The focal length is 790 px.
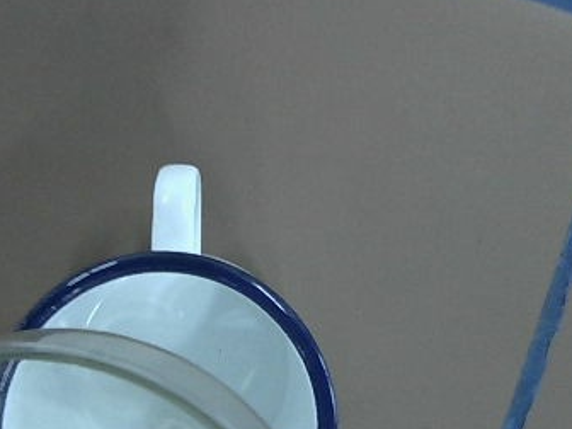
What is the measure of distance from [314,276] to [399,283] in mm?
38

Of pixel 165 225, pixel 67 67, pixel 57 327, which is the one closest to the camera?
pixel 57 327

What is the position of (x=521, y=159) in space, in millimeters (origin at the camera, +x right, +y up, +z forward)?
(104, 24, 352)

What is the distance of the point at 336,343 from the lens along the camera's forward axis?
1.149 feet

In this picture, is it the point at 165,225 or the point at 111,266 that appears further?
the point at 165,225

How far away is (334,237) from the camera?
1.144 ft

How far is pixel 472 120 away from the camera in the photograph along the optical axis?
350 mm

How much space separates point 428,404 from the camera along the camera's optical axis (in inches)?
13.90

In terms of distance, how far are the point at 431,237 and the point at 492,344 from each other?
2.17 inches

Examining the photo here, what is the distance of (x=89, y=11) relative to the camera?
1.115 ft

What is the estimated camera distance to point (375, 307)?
1.150 feet

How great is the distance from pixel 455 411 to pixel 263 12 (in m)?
0.195

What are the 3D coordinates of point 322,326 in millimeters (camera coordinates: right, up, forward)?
(16, -49, 350)

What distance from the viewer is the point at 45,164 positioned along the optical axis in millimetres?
341

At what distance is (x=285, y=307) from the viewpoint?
252mm

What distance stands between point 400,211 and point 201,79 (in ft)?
0.344

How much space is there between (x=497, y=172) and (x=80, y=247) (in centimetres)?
18.6

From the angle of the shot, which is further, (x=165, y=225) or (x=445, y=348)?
(x=445, y=348)

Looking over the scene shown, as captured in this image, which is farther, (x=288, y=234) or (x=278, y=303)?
(x=288, y=234)

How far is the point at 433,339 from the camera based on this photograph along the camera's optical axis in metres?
0.352

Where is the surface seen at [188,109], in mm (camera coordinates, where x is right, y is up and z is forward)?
(-43, 46, 344)

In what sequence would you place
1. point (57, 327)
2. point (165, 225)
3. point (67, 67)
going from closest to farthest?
point (57, 327), point (165, 225), point (67, 67)

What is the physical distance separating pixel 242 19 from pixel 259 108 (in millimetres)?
39
